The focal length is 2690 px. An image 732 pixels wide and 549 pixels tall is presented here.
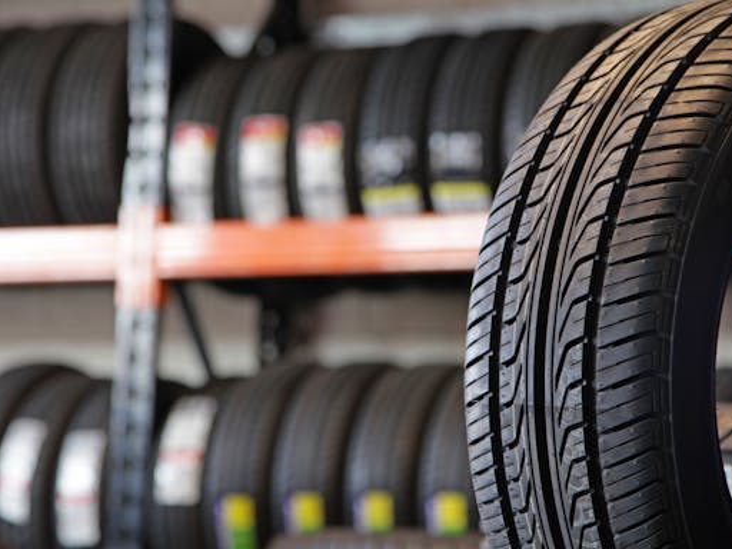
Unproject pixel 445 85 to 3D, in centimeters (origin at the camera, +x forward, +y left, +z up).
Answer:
(567, -17, 40)

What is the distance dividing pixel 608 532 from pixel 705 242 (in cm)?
27

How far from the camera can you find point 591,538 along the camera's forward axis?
2.41 metres

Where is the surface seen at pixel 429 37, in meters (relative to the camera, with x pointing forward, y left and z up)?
(5.96, -0.14, 0.52)

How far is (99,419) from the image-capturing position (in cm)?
608

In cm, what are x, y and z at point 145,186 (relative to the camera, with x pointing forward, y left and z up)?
(596, 49, 19)

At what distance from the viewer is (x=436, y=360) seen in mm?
7195

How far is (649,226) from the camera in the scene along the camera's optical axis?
2376 millimetres

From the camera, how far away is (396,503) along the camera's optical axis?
18.0 feet

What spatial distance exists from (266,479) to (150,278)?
1.82ft

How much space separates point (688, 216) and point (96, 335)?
5.58 m

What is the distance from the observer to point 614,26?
5773mm

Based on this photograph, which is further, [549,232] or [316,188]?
[316,188]

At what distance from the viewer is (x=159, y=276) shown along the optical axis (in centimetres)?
590

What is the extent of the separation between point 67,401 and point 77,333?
168 cm

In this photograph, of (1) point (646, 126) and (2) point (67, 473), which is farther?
(2) point (67, 473)

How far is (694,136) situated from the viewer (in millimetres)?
2427

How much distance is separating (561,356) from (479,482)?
0.89 feet

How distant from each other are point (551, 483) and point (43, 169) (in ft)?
12.3

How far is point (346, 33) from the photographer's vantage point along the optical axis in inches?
294
